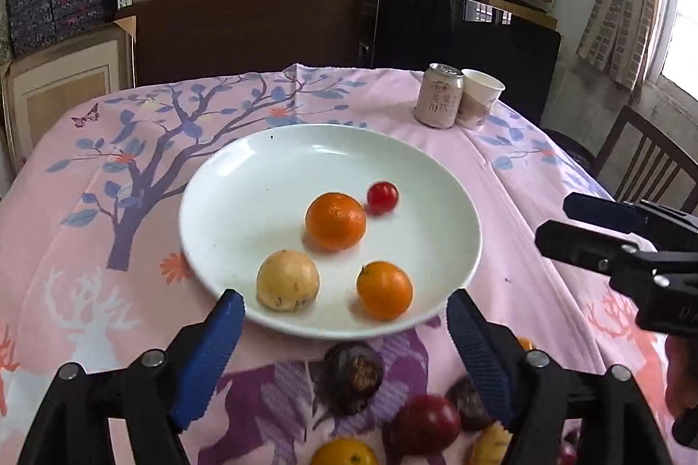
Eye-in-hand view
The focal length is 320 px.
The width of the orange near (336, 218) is 4.6 centimeters.
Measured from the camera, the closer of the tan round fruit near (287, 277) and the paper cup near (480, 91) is the tan round fruit.
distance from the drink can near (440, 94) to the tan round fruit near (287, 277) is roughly 36.4 centimeters
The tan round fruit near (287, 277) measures 4.0 centimeters across.
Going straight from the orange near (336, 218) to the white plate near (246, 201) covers 10.2 centimeters.
